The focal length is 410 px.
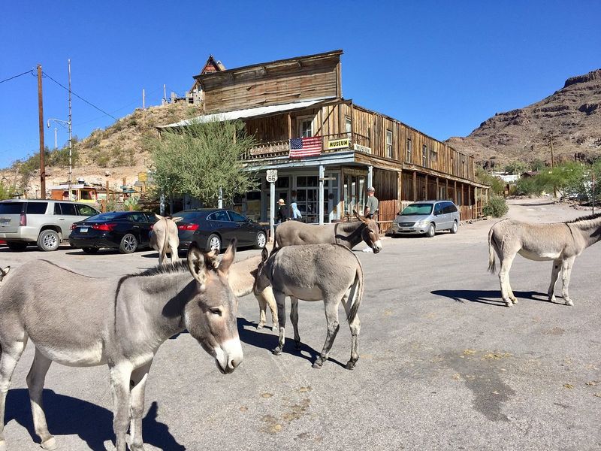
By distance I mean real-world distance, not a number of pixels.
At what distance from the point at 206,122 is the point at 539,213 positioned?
3471 centimetres

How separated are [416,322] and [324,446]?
3.77 m

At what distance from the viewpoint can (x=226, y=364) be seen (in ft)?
8.05

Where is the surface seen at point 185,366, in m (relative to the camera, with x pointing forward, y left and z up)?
(4.84, 1.35, -1.65)

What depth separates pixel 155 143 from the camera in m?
24.6

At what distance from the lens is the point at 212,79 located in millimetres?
32781

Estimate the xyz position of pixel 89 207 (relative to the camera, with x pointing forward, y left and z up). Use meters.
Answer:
(18.81, 9.59, 0.84)

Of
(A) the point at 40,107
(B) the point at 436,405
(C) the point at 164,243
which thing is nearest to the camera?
(B) the point at 436,405

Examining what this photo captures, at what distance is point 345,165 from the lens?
25703 millimetres

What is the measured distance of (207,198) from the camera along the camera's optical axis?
2333 cm

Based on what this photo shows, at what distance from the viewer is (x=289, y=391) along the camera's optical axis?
4.14m

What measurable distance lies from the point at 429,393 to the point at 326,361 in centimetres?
131

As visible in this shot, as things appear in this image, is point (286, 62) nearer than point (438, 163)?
Yes

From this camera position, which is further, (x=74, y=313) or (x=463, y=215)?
(x=463, y=215)

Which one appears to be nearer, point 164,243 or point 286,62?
point 164,243

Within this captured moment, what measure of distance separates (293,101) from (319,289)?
2535 cm

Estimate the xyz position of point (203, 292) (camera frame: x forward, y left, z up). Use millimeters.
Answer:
(2586, 604, -416)

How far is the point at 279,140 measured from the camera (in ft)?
88.6

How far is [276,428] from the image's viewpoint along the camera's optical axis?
3.42 meters

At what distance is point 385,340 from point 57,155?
207ft

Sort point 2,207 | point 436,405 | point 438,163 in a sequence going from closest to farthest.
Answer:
point 436,405, point 2,207, point 438,163

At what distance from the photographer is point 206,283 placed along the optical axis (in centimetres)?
259

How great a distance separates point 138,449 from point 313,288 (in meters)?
2.57
